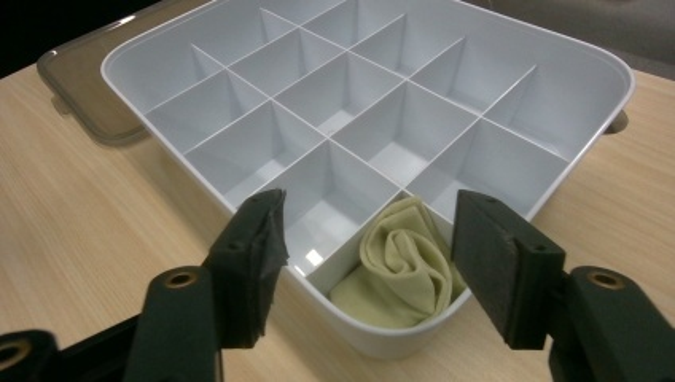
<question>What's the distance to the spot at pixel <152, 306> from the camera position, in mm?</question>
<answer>58 millimeters</answer>
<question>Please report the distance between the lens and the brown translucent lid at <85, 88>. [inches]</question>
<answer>14.6 inches</answer>
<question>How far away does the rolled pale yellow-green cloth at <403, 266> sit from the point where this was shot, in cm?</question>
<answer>16.9 centimeters</answer>
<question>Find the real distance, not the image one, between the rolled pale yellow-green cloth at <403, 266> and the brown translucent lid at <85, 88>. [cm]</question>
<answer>39.3 centimeters</answer>
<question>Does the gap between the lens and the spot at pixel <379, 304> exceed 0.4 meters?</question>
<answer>Nope</answer>
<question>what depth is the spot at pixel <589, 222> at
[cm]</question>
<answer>23.6 centimeters</answer>
